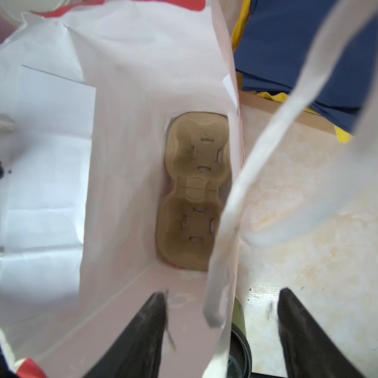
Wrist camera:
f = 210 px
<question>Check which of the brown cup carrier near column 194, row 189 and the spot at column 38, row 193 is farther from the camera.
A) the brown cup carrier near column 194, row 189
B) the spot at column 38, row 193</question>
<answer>A</answer>
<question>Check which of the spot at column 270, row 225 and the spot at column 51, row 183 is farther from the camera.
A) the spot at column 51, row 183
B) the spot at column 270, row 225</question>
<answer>B</answer>
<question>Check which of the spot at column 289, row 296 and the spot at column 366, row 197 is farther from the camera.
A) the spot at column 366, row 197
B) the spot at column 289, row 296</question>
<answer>A</answer>
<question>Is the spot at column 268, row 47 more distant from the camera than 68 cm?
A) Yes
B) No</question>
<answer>B</answer>
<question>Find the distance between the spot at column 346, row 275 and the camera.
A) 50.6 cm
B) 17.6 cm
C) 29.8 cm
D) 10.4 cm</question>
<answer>C</answer>
